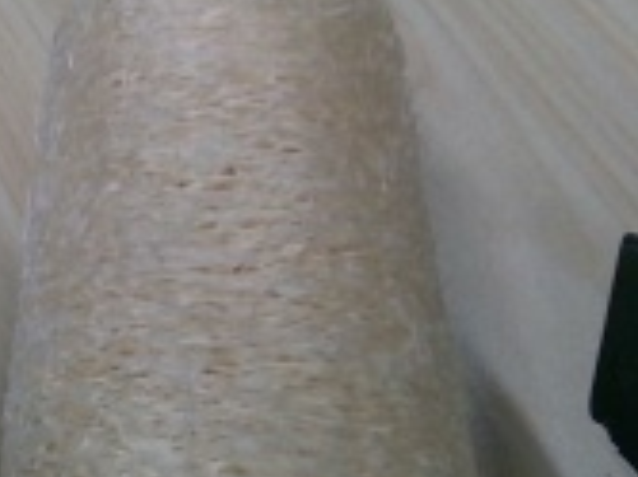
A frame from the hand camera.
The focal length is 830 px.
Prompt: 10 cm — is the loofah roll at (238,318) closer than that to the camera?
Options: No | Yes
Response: Yes

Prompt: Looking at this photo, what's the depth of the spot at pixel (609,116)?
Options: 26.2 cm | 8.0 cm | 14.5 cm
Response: 14.5 cm

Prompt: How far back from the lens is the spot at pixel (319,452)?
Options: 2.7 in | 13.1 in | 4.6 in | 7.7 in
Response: 2.7 in

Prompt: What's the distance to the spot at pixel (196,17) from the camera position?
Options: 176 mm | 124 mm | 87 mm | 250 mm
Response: 87 mm

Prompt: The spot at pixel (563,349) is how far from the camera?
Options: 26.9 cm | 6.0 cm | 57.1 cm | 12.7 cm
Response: 12.7 cm

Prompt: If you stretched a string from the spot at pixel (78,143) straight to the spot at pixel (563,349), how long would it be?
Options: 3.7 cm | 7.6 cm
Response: 7.6 cm

